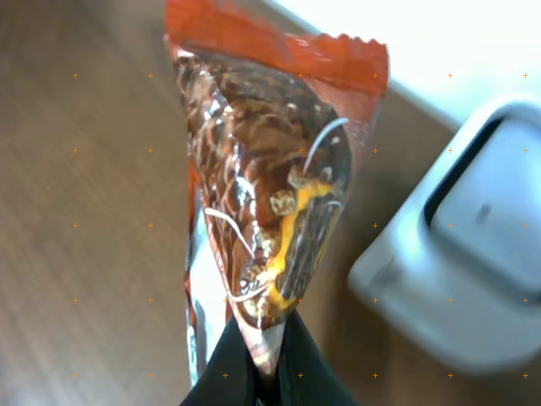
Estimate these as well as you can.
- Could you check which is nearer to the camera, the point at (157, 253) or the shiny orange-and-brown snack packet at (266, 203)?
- The shiny orange-and-brown snack packet at (266, 203) is nearer.
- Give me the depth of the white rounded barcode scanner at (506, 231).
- The white rounded barcode scanner at (506, 231) sits about 17.7 cm away.
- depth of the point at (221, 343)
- Depth: 7.1 cm.
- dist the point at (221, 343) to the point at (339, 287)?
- approx 17.8 cm
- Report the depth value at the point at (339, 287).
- 23.8 cm or so.
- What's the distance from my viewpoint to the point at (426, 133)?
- Looks like 28.9 cm.
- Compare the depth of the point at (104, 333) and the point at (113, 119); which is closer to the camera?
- It's the point at (104, 333).
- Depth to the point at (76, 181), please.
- Looks like 25.5 cm.
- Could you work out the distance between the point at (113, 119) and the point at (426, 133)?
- About 24.4 cm.
